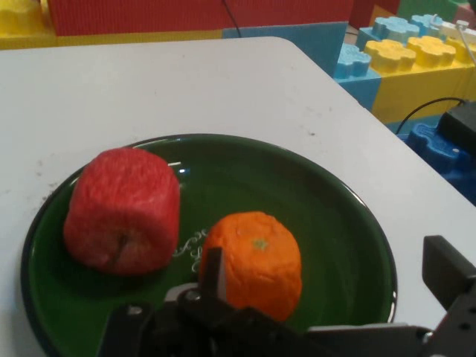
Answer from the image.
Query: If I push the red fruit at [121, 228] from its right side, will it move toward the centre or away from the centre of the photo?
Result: away from the centre
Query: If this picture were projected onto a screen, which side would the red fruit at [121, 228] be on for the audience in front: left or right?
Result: left
